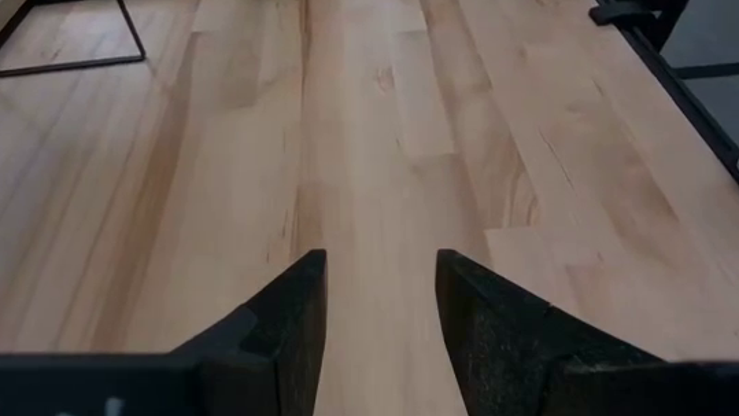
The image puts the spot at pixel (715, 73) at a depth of 66.9 in.
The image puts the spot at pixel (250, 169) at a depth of 14.8 in.
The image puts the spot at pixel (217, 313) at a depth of 11.7 in.
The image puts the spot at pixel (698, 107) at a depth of 15.4 in.
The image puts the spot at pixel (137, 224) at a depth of 13.7 in.
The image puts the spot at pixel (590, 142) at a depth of 14.9 in.
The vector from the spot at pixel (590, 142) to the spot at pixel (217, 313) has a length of 12.8 in.
